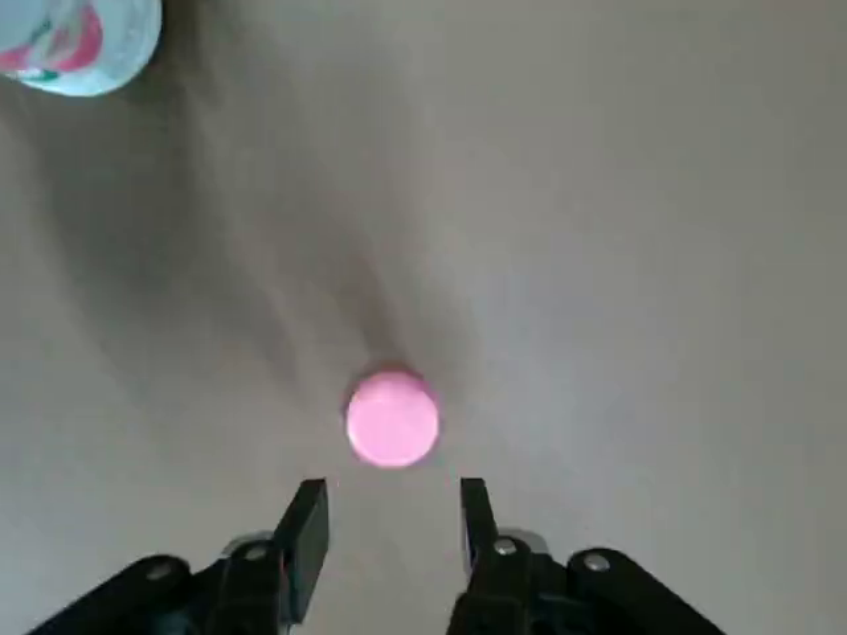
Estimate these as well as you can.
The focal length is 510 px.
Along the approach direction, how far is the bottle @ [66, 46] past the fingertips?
2 centimetres ahead.

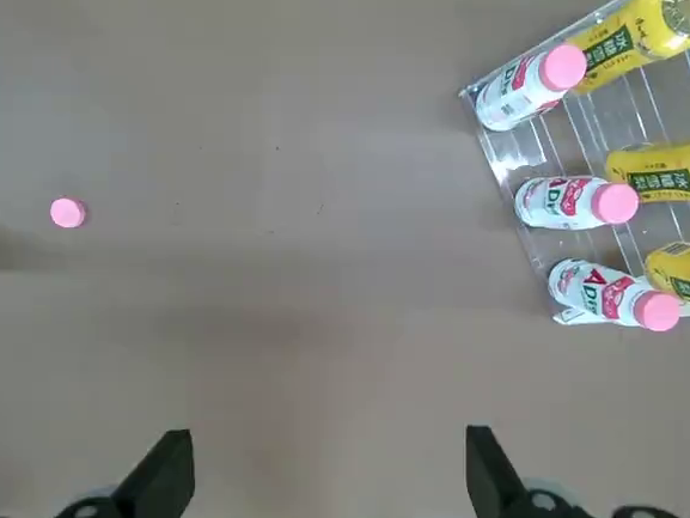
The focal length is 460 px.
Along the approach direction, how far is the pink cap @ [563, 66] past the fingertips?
30 centimetres ahead.

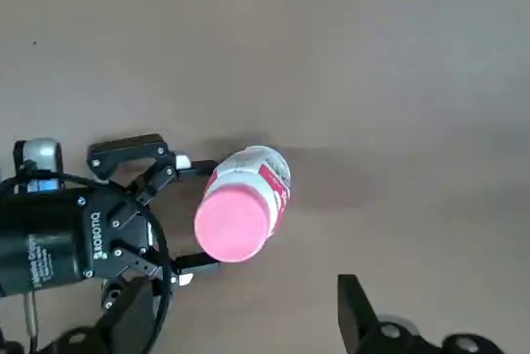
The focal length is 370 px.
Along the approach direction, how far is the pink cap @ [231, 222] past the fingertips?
4 centimetres ahead.

